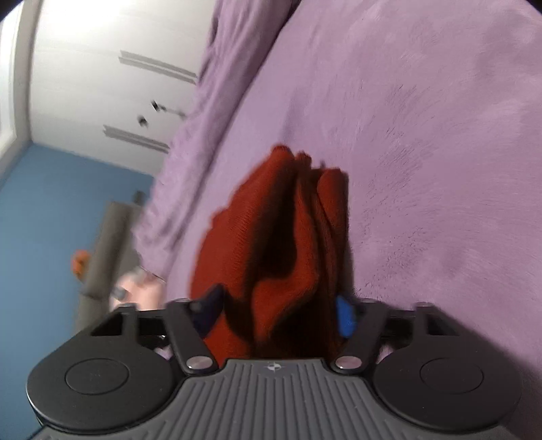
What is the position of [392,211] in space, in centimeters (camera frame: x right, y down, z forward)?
(5.9, -1.0, 11.7)

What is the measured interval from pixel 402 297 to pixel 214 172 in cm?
56.9

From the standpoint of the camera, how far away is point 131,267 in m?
1.614

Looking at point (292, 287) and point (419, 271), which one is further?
point (292, 287)

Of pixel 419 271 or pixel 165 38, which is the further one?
pixel 165 38

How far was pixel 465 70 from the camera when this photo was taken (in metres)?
0.082

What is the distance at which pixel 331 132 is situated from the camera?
185 mm

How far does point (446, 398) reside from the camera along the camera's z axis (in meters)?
0.037

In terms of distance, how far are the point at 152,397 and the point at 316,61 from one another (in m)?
0.309

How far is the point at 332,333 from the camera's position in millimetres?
112

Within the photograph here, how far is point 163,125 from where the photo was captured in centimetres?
199.0

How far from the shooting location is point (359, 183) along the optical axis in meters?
0.143

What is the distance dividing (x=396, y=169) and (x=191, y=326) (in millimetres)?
120

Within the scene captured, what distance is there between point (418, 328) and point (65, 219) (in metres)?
2.496

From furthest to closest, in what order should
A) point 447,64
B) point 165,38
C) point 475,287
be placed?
point 165,38 > point 447,64 > point 475,287

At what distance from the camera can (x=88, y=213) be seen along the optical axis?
72.44 inches

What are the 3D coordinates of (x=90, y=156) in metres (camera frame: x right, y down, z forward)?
(-1.981, -0.805, 2.111)

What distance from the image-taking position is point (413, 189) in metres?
0.108

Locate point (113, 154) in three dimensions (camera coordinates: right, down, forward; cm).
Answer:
(-167.1, -79.8, 215.8)

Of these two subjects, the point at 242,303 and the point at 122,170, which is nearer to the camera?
the point at 242,303

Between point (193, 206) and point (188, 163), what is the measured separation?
0.141 meters

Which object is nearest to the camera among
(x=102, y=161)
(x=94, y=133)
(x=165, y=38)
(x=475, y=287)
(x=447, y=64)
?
(x=475, y=287)

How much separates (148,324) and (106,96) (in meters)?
2.454
